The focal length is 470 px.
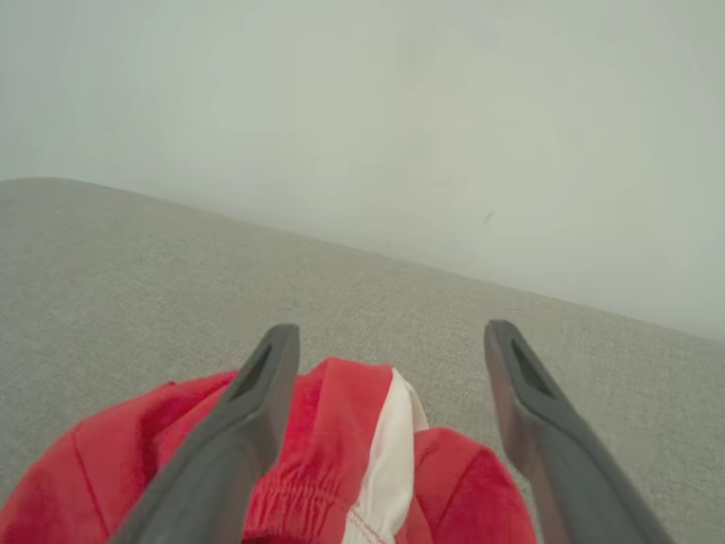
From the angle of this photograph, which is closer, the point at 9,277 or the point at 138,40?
the point at 9,277

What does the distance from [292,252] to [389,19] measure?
26.3cm

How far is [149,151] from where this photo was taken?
72.7cm

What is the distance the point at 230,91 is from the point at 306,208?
16.6cm

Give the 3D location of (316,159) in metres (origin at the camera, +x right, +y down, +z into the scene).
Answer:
(-0.055, -0.139, 0.608)

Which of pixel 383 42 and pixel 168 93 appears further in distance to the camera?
pixel 168 93

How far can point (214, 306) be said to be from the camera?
1.132ft

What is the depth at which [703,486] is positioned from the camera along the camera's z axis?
0.211 metres

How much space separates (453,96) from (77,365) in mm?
416

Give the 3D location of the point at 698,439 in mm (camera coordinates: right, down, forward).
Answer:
(193, 95, 239)

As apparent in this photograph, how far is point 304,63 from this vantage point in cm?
56.4

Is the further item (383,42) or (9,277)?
(383,42)

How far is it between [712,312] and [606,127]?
230mm

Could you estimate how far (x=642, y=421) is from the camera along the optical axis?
0.251 m

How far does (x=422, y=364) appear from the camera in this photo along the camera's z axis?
11.58 inches

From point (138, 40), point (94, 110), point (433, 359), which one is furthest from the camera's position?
point (94, 110)

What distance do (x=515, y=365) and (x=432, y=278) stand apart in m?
0.315

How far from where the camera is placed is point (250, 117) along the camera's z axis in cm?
62.5

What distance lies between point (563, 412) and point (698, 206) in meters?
0.470

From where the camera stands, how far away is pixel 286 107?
0.598 m

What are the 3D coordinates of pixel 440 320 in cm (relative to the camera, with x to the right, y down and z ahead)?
(5.9, 3.6, 34.1)

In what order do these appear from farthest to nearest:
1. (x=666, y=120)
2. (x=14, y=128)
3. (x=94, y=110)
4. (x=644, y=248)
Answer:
(x=14, y=128), (x=94, y=110), (x=644, y=248), (x=666, y=120)

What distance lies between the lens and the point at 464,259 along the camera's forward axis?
22.51 inches
